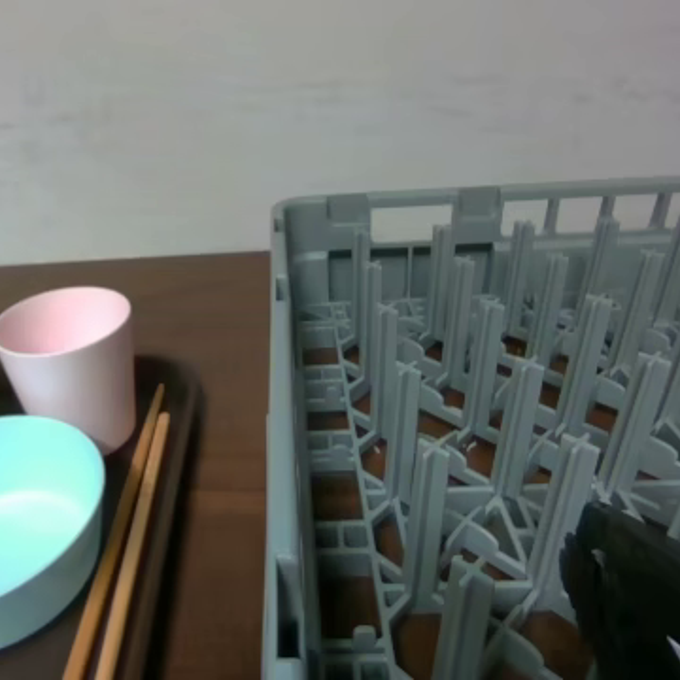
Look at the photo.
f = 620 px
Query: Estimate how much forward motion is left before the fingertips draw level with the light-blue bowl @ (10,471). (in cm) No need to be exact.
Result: 20 cm
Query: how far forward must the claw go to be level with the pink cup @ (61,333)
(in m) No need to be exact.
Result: 0.27 m
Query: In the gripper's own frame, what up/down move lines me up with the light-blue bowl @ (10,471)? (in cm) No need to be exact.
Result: Down: 13 cm
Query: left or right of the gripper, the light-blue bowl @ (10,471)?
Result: Left
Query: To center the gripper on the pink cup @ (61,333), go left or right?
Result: Left
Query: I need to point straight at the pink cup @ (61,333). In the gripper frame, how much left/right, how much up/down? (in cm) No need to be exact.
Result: Left: 12 cm, down: 8 cm
